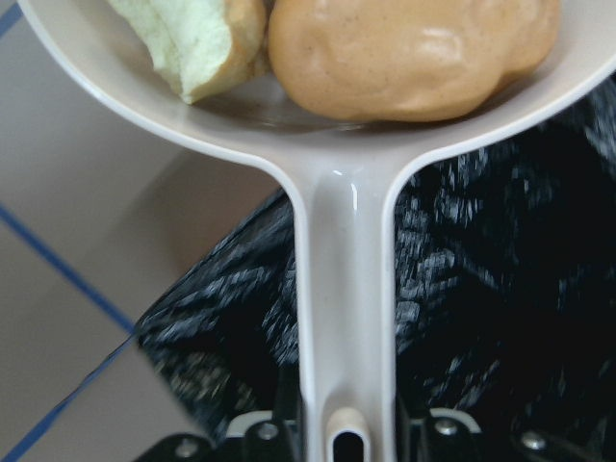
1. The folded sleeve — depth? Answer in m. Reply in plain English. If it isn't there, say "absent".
absent
